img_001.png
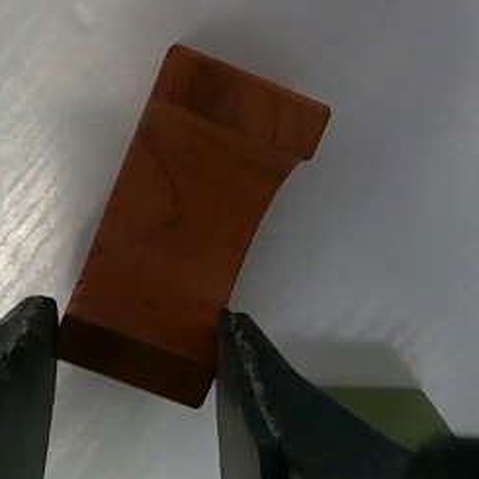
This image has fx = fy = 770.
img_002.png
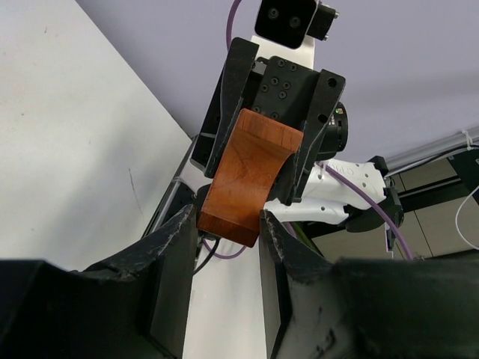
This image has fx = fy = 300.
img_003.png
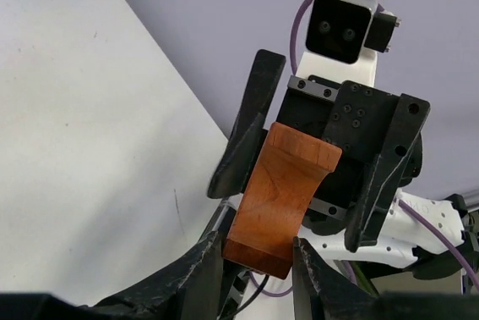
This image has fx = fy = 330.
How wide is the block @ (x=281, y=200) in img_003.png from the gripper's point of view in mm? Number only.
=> 28
